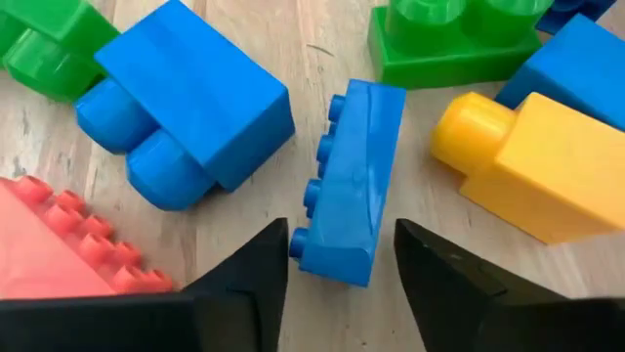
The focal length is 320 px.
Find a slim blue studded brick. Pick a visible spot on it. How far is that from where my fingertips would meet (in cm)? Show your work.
Where the fingertips would meet: pixel (346, 231), depth ≈ 10.9 cm
Slim blue studded brick: pixel (349, 181), depth ≈ 9.0 cm
Ahead = object depth − fingertip depth = 9.0 − 10.9 = -1.9 cm
Right of the fingertips ≈ -0.1 cm
Down from the fingertips ≈ -1.7 cm
Total distance = √(ahead² + right² + down²) = √((-1.9)² + (-0.1)² + (-1.7)²) = 2.6 cm
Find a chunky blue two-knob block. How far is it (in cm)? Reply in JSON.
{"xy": [186, 108], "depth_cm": 9.9}
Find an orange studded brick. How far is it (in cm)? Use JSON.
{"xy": [59, 248], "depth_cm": 8.7}
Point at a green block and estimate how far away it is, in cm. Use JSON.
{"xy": [454, 39], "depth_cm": 12.0}
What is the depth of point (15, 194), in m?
0.093
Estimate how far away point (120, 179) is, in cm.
12.7
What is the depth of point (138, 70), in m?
0.105
